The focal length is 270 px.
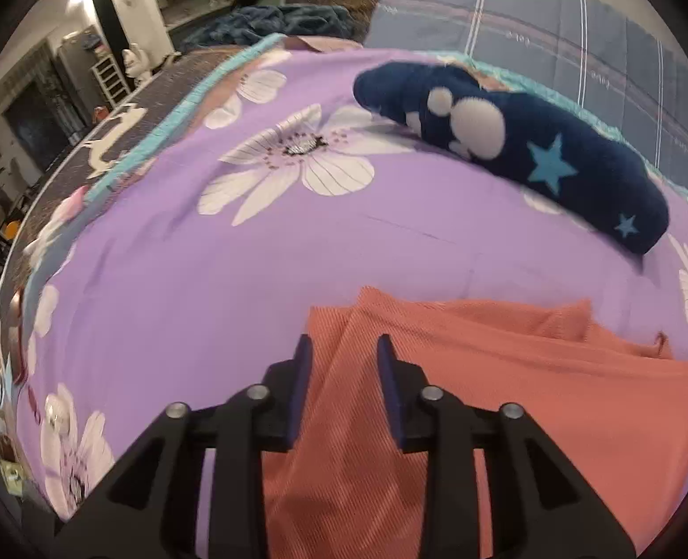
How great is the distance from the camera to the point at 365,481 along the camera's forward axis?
3.97 inches

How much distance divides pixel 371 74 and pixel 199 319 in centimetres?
30.4

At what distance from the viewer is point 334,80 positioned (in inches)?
14.03

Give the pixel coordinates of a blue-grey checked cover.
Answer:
(564, 40)

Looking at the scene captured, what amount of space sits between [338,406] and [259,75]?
504mm

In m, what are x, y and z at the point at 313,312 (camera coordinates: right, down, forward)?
(-0.018, 0.019, 0.156)

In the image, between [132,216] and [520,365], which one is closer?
[520,365]

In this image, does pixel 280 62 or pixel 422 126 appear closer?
pixel 422 126

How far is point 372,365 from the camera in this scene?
0.426ft

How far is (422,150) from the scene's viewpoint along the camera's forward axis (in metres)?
0.254

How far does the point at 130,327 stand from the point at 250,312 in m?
0.137

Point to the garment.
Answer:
(579, 419)

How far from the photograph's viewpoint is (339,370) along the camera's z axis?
131 mm

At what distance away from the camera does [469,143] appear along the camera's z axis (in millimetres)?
224

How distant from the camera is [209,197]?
26.9 cm

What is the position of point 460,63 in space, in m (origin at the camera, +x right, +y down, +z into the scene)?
(0.246, -0.450, 0.395)

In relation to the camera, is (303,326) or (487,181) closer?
(303,326)

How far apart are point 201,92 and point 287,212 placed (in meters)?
0.394

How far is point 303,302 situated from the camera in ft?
0.565
